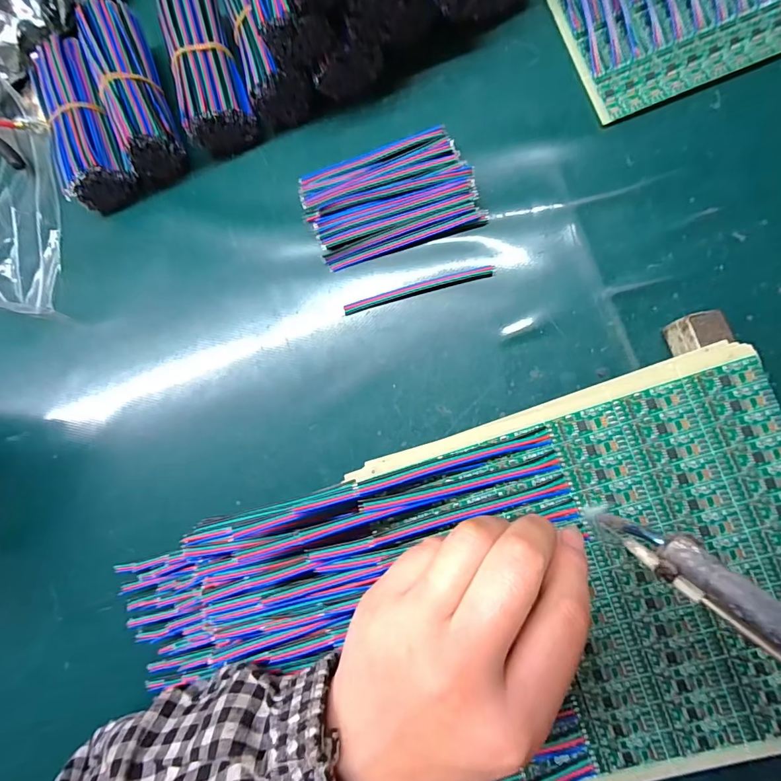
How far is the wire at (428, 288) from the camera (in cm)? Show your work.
Endpoints: (343, 310), (494, 268)
True size ~ 9.8 cm
Size in pixels = sqrt((494 - 343)**2 + (310 - 268)**2) = 157 px
Focal length ~ 430 px
Distance from the camera = focal length * true size / size in pixels = 430 * 9.8 / 157 = 26.8 cm
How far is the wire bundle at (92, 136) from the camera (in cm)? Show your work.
Endpoints: (40, 45), (112, 214)
True size ~ 12.4 cm
Size in pixels = sqrt((112 - 40)**2 + (214 - 45)**2) = 184 px
Distance from the camera = focal length * true size / size in pixels = 430 * 12.4 / 184 = 29.0 cm
